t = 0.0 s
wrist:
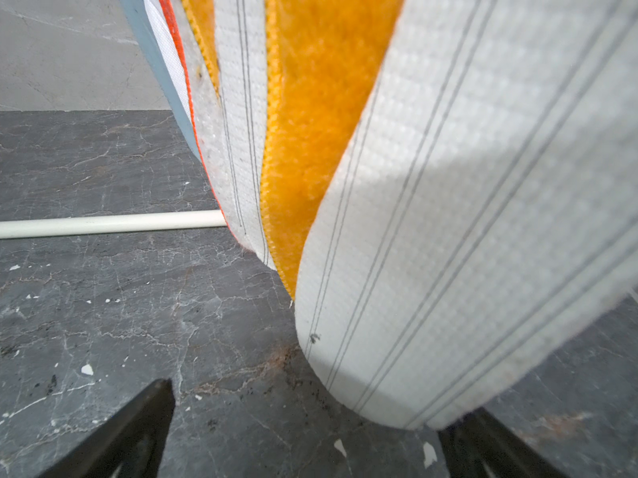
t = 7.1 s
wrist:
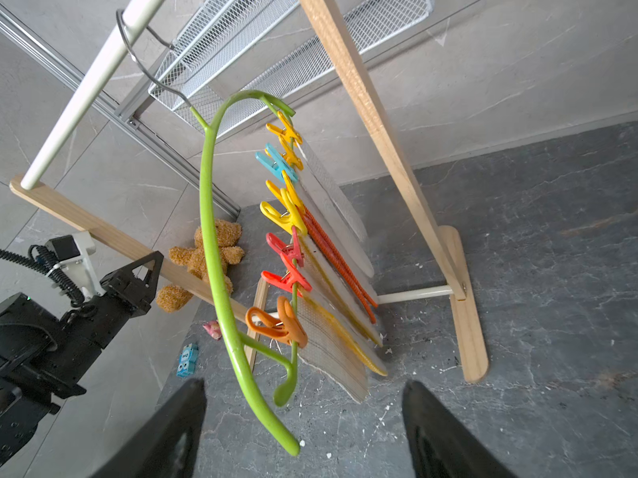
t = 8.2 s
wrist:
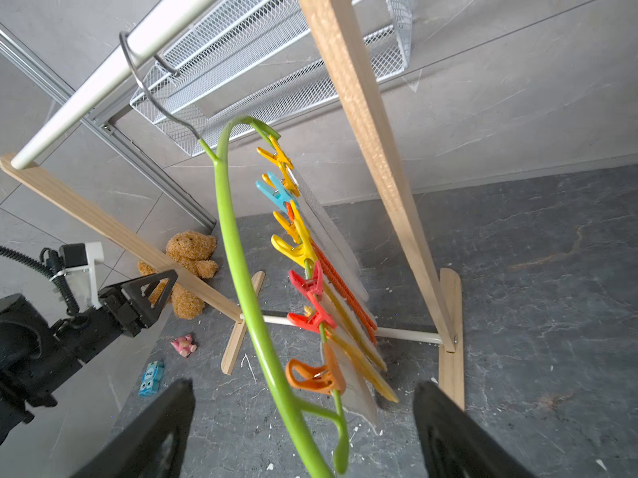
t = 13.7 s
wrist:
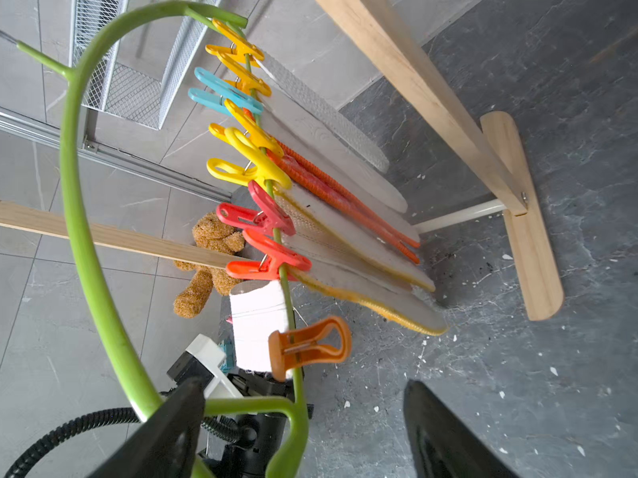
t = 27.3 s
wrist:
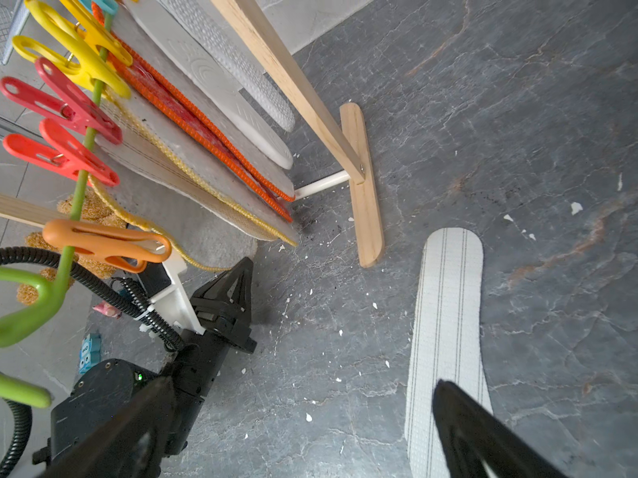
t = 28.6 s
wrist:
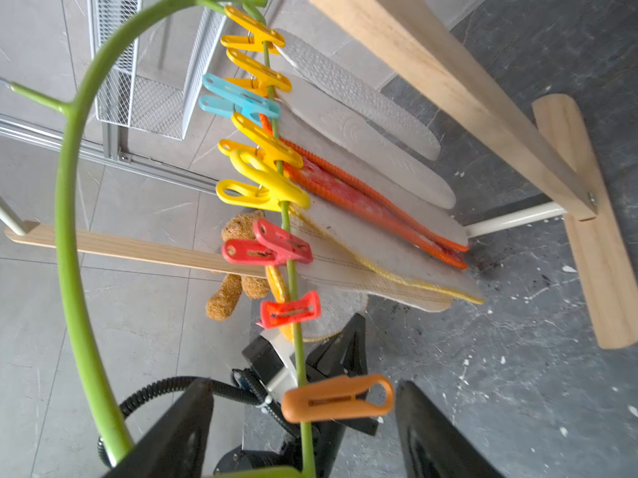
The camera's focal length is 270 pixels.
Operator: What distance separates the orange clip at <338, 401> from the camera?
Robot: ~13.8 cm
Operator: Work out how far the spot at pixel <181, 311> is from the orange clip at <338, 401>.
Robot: ~72.0 cm
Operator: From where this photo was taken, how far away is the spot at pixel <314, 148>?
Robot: ~21.5 cm
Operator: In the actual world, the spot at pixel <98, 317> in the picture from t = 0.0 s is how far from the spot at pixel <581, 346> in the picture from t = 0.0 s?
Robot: ~33.6 cm
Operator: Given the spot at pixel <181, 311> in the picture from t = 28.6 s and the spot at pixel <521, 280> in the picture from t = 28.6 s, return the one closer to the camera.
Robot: the spot at pixel <521, 280> in the picture from t = 28.6 s
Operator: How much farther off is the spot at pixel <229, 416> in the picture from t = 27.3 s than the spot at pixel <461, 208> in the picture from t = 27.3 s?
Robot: ~7.2 cm
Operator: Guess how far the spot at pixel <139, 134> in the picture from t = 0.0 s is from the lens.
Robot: ~33.7 cm
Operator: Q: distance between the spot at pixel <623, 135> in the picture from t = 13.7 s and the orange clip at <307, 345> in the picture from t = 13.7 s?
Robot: ~33.8 cm
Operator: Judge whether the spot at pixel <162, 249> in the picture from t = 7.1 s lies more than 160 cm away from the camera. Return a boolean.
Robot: false
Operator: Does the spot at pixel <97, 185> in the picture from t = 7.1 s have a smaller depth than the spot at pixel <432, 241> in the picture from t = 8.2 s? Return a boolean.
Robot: false
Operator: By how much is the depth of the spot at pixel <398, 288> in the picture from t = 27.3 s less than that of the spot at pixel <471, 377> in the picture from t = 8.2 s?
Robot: 7.2 cm
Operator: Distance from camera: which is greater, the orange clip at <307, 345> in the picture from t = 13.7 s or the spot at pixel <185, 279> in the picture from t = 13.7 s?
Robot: the spot at pixel <185, 279> in the picture from t = 13.7 s
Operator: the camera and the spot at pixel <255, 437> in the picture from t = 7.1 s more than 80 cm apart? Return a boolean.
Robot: false
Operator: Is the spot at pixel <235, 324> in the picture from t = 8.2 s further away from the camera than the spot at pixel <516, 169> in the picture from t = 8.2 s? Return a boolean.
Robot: true
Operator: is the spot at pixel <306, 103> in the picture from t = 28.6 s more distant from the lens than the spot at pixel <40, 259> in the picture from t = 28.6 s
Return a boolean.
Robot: false
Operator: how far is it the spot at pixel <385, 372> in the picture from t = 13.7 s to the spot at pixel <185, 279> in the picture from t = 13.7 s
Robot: ~64.1 cm
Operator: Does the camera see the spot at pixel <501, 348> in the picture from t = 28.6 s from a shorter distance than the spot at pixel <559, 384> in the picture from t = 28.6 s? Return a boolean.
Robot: false
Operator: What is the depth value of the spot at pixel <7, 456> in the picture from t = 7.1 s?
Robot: ~27.6 cm
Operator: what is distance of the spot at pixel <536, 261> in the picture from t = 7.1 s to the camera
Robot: ~37.8 cm
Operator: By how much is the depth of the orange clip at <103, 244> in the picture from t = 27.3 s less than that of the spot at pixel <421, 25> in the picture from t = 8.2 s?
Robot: 23.2 cm
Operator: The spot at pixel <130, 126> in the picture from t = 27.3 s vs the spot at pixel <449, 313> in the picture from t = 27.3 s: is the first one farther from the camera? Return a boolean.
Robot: false
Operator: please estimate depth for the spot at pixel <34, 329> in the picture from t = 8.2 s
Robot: ~28.8 cm
